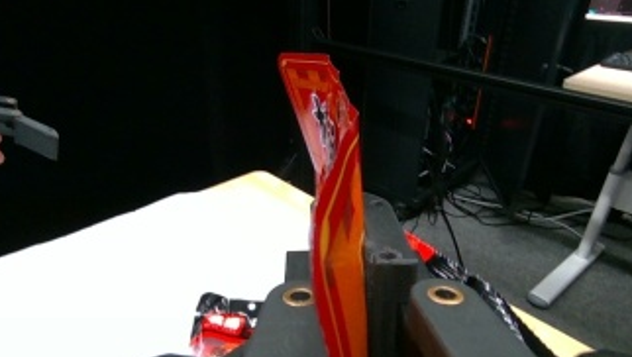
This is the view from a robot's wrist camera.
Query: Is the distance from the camera to the surface at (79, 173) smaller than the distance from the camera to the surface at (579, 222)?
Result: Yes
Query: What's the camera's distance to the surface at (607, 136) in m?
Result: 1.79 m
Query: Depth reading at the surface at (210, 208) in m?
Result: 0.67 m
Query: distance from camera to the surface at (142, 0) in m?
Result: 1.28 m
Query: What's the camera's distance to the surface at (419, 44) in m?
Result: 1.53 m
Query: how far apart the surface at (579, 222) and the surface at (140, 132)
(Unit: m)
Result: 1.82 m
